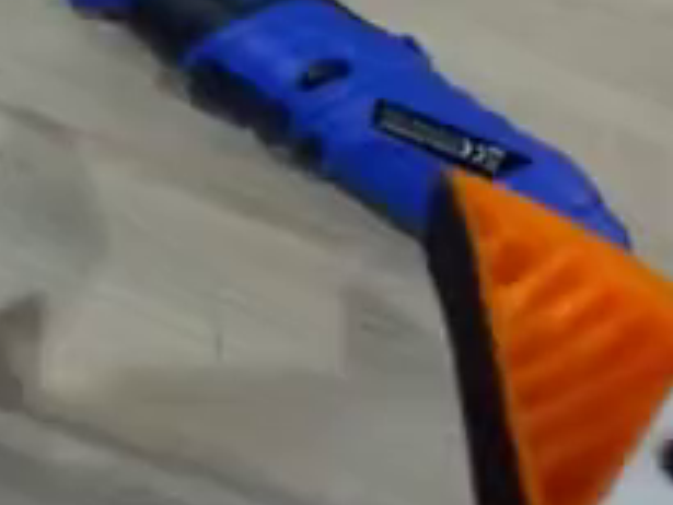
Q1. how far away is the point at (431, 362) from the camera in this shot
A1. Approximately 0.426 m.

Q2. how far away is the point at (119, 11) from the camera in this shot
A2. Approximately 0.388 m.

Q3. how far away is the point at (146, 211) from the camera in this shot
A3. Approximately 0.405 m.

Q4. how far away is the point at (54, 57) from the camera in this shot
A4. Approximately 0.402 m.

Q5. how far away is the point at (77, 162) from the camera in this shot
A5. Approximately 0.401 m.

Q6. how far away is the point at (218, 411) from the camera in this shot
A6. Approximately 0.406 m.

